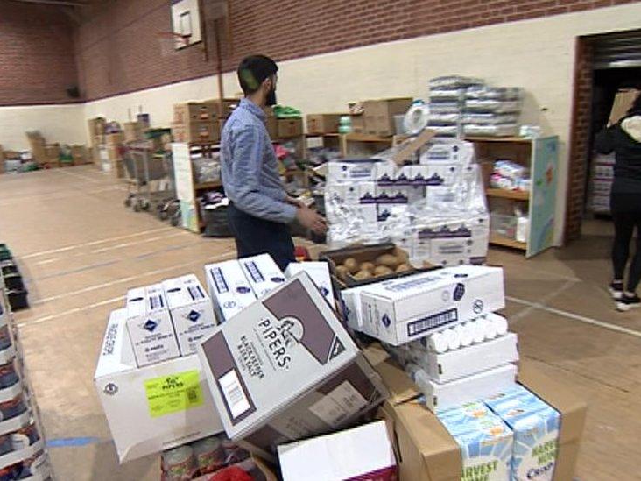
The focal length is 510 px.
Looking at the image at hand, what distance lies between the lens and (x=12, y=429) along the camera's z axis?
1.75 metres

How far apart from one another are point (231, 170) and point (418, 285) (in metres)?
1.12

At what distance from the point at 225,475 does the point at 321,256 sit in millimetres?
1113

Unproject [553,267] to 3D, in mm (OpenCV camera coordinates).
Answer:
(1976, 230, 4251)

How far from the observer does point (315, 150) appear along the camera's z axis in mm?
7236

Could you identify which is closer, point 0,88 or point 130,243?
point 130,243

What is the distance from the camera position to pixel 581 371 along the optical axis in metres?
2.62

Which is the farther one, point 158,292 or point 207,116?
point 207,116

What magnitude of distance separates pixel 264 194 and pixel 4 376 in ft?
3.92

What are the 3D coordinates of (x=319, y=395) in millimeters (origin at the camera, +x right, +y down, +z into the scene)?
(-3, 427, 1395)

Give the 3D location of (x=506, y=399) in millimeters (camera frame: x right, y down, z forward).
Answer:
(598, 510, 1617)

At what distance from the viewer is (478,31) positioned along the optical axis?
507 centimetres

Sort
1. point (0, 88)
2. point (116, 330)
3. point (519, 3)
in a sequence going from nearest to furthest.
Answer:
point (116, 330) → point (519, 3) → point (0, 88)

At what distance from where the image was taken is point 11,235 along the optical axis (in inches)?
261

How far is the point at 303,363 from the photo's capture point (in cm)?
137

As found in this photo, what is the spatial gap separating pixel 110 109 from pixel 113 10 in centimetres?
275

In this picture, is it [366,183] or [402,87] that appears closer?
[366,183]

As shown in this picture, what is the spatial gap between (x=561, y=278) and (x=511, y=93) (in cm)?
182

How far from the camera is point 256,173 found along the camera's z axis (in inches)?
88.1

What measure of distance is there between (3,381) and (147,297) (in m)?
0.56

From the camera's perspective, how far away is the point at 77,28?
1562 cm

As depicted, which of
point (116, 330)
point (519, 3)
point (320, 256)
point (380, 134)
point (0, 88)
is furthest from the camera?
point (0, 88)

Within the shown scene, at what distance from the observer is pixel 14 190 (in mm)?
10799
